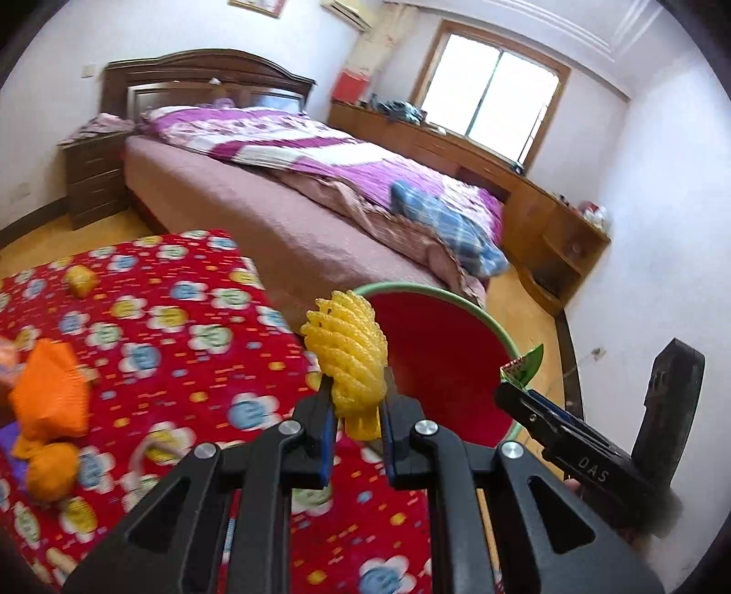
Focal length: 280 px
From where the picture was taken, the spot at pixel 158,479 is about 12.3 cm away.
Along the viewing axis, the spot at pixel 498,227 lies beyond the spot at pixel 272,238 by 56.5 cm.
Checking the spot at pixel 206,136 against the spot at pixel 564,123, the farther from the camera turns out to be the spot at pixel 564,123.
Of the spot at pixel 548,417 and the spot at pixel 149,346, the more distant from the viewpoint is the spot at pixel 149,346.
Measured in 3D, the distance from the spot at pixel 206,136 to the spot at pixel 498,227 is 152.3 cm.
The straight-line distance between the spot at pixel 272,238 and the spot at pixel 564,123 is 320.4 cm.
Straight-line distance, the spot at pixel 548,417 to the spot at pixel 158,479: 25.5 cm.
